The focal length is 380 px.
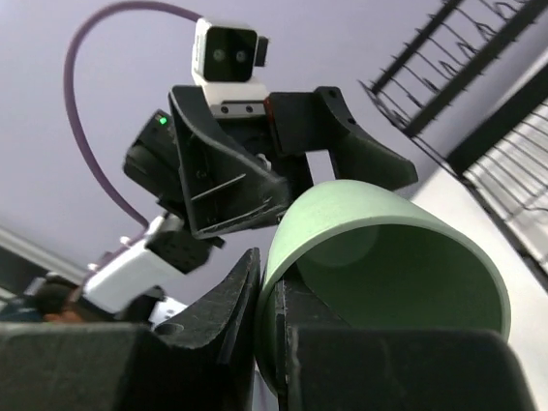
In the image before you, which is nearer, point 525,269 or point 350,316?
point 350,316

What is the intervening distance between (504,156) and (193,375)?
2.148ft

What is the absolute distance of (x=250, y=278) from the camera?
0.111 m

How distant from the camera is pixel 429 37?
53.0cm

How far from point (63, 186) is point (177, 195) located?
0.495 m

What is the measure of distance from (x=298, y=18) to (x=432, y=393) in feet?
2.383

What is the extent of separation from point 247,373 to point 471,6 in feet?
1.944

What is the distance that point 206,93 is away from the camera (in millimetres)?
284

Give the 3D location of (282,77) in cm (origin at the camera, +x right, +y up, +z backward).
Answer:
(1.5, 23.4, -69.9)

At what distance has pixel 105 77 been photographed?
67.6 centimetres

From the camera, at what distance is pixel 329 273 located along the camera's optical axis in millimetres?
186

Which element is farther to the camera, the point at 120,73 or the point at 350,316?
the point at 120,73

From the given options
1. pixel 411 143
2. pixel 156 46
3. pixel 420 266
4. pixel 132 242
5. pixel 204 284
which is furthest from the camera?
pixel 204 284

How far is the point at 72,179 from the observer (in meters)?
0.729

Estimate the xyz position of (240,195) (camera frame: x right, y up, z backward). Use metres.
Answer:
(-0.019, 0.005, -0.214)

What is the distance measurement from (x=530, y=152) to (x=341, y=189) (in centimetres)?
53.1

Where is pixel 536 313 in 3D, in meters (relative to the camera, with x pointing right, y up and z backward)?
(0.299, -0.123, -0.419)

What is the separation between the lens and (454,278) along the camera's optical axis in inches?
5.40

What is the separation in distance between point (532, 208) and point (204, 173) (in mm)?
449

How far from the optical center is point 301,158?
302 millimetres

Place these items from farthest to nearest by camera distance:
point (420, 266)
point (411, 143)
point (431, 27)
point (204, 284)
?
point (204, 284) > point (411, 143) > point (431, 27) > point (420, 266)

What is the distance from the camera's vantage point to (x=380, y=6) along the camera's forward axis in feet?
2.198

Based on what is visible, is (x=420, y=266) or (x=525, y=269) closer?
(x=420, y=266)
